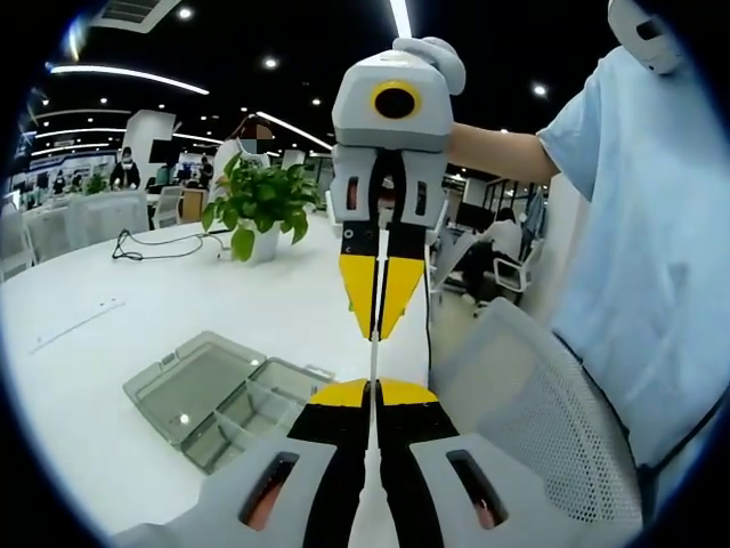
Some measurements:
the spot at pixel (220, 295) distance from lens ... 16.9 in
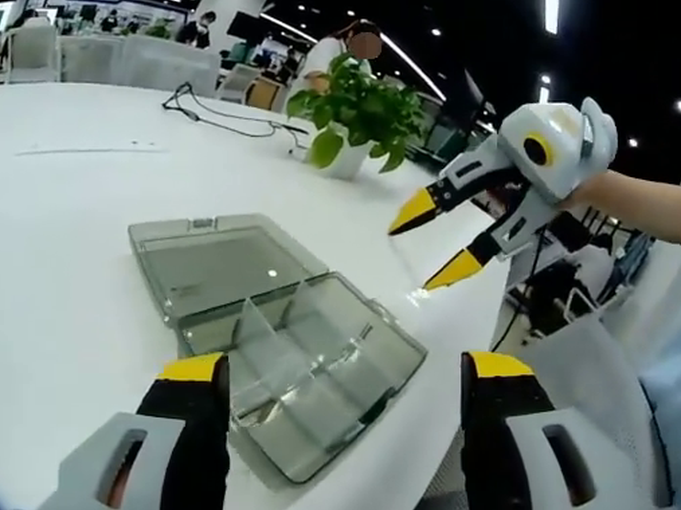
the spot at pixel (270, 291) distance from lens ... 8.2 in
